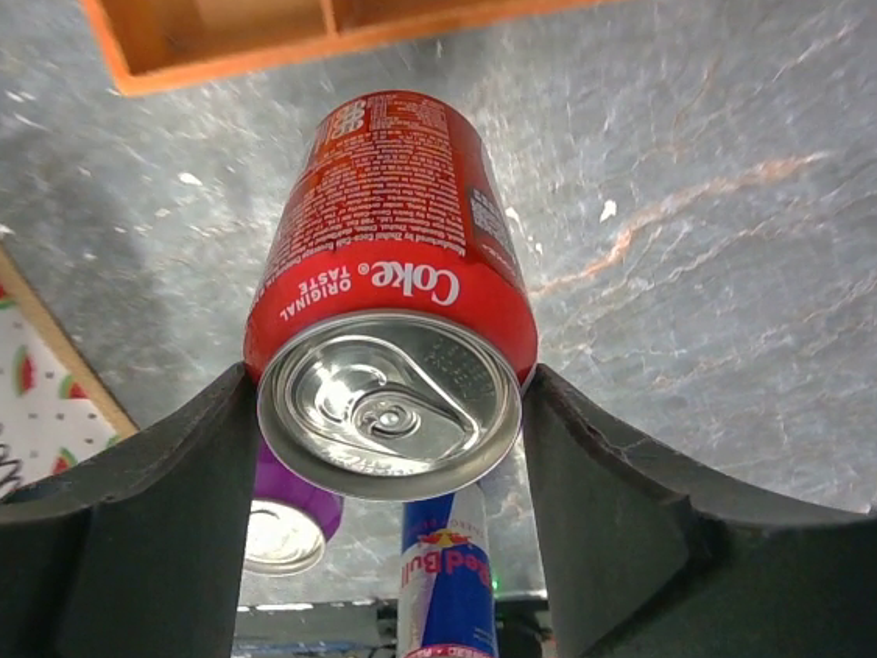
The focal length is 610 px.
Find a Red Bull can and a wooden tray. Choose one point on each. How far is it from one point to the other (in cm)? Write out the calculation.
Red Bull can: at (446, 579), depth ≈ 32.1 cm
Wooden tray: at (215, 10), depth ≈ 25.5 cm
Offset across the image ≈ 28.7 cm
Depth offset = 32.1 - 25.5 = 6.6 cm
Straight-line distance = √(offset across the image² + depth offset²) = √(28.7² + 6.6²) = 29.4 cm
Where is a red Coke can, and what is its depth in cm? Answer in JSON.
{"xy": [390, 283], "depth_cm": 11.1}
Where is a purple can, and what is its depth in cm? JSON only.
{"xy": [285, 532], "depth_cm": 26.6}
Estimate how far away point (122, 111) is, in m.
0.284
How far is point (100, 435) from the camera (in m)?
0.382
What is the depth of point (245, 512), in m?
0.125
